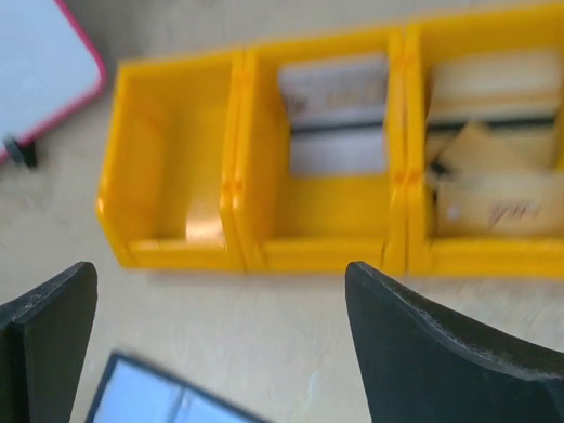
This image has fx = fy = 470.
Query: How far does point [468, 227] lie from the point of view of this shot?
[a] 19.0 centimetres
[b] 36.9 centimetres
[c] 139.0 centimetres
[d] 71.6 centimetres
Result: b
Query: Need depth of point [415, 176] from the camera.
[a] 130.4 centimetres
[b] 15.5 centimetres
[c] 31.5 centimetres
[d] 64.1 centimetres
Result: c
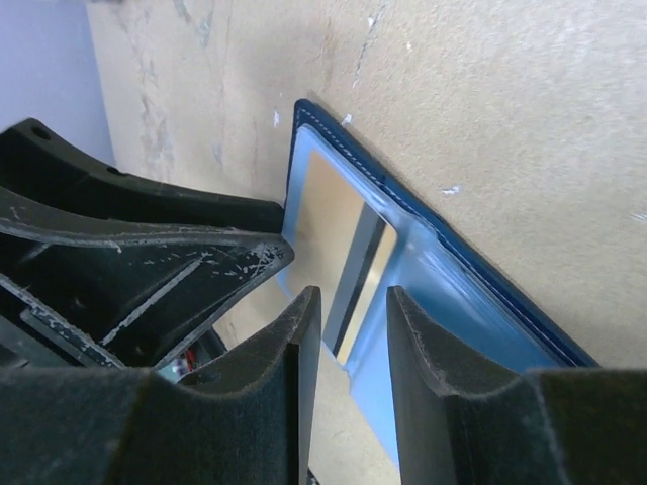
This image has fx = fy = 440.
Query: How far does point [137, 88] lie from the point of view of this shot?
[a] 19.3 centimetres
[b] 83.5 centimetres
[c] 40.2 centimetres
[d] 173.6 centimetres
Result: c
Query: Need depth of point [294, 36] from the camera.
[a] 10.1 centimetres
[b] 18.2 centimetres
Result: b
